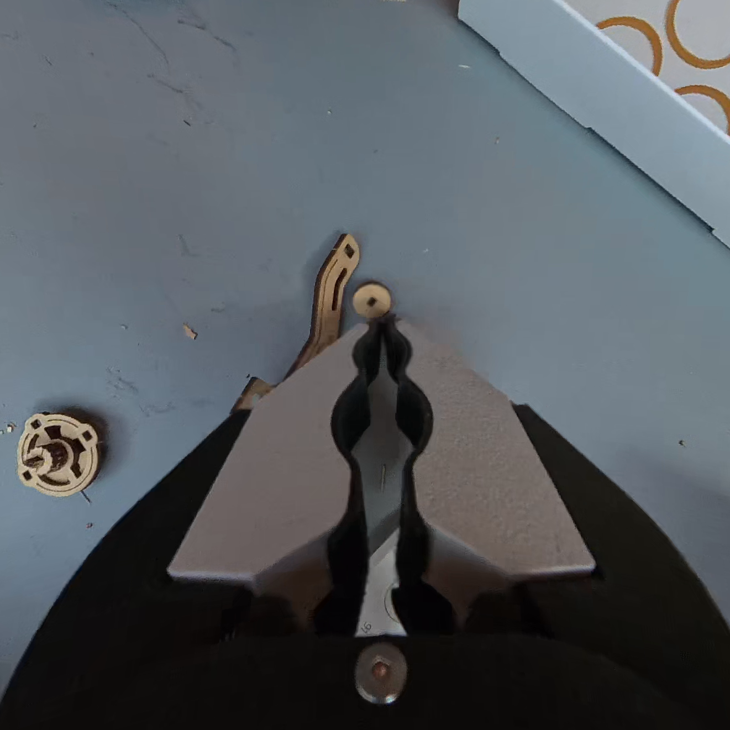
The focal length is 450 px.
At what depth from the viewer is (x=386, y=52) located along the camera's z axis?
0.495 ft

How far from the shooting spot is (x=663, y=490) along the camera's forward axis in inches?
5.83

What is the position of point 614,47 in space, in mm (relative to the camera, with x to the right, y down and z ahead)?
(65, -82, 111)

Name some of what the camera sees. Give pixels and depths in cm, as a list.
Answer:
- grey table (145, 153): 16.1 cm
- small wooden washer (372, 298): 15.4 cm
- white box (633, 130): 13.0 cm

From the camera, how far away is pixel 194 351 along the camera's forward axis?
0.164 metres

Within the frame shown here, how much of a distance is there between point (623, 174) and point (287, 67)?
12.0 centimetres

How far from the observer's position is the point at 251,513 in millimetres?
74

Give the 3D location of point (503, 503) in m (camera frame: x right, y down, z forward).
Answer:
(0.024, 0.023, 0.074)

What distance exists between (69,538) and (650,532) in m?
0.190

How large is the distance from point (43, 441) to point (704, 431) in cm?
22.9

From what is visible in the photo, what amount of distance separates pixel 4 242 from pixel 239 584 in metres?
0.170

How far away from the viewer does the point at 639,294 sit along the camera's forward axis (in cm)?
14.6

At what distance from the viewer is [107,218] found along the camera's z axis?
0.164 meters

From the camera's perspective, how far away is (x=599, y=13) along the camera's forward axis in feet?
0.463

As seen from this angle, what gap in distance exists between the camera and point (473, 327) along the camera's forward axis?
6.01 inches
